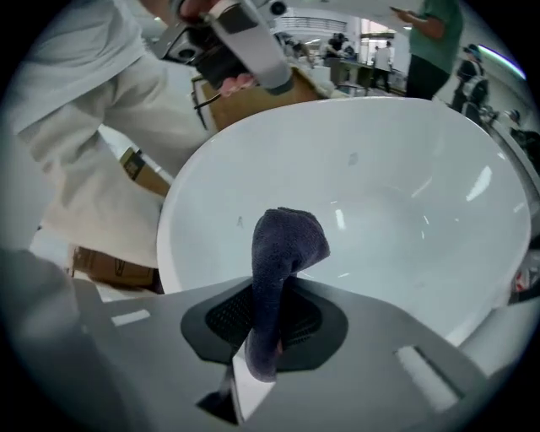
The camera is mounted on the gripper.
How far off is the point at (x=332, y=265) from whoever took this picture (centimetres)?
46.0 centimetres

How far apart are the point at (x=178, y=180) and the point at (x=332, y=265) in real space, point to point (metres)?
0.568 metres

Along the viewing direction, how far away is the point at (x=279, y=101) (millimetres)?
341 millimetres

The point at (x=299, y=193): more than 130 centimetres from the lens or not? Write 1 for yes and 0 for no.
0

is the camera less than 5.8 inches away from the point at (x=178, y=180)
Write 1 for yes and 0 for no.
0

